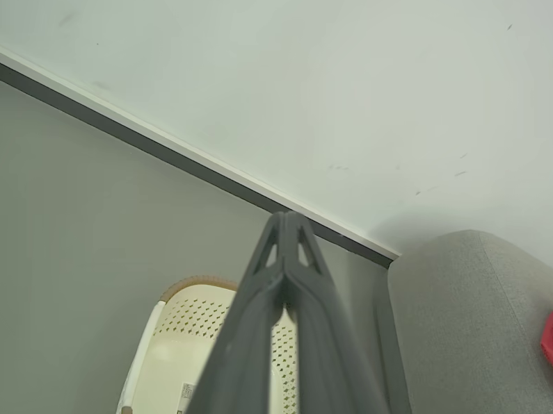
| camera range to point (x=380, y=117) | 62.6 cm |
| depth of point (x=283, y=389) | 53.0 cm |
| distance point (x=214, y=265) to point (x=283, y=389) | 25.0 cm |
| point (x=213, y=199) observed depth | 73.7 cm |
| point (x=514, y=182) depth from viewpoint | 70.7 cm |
